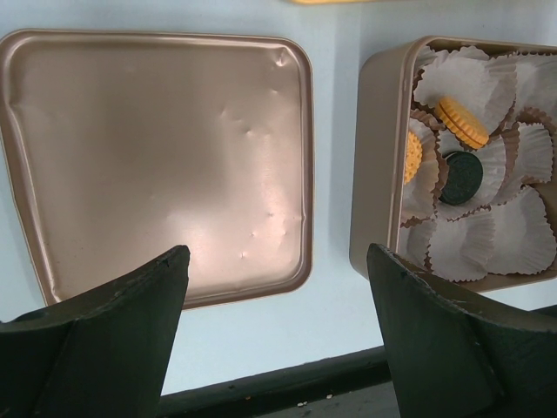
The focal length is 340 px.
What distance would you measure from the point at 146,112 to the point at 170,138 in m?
0.021

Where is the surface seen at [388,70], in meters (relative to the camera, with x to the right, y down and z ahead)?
(0.070, -0.093, 0.222)

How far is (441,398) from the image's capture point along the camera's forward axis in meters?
0.082

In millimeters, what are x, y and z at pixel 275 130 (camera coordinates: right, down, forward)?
(-4, -59, 245)

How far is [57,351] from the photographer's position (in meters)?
0.062

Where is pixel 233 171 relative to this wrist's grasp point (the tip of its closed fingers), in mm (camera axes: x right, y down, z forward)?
(-32, -47, 93)

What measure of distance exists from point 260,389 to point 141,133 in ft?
0.787

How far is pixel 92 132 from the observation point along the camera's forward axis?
0.210 metres

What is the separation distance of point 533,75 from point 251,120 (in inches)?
9.77

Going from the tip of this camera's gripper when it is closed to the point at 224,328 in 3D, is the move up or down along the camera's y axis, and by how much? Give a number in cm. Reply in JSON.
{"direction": "down", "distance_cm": 7.6}

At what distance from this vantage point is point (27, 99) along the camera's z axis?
196 millimetres

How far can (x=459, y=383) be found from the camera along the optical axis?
73 mm

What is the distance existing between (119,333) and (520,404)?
0.088 metres

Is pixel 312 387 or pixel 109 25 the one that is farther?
pixel 312 387

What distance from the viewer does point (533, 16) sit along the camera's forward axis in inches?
11.34

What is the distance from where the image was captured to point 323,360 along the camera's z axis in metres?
0.314

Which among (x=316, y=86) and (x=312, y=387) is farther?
(x=312, y=387)

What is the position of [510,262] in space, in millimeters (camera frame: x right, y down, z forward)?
(211, 47, 310)

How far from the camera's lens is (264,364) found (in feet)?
0.962

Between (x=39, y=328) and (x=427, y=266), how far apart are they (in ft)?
0.911

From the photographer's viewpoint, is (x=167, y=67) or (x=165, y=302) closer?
(x=165, y=302)

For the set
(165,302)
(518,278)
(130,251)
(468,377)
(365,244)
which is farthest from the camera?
(518,278)

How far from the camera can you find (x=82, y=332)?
70 mm

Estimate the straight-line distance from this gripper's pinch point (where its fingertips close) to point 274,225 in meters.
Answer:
0.113

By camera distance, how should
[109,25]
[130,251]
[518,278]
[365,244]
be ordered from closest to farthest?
1. [109,25]
2. [130,251]
3. [365,244]
4. [518,278]

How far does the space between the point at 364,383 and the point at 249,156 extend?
25.2 centimetres

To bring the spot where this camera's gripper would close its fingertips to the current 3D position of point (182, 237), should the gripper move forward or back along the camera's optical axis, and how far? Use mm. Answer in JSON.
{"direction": "forward", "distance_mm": 94}
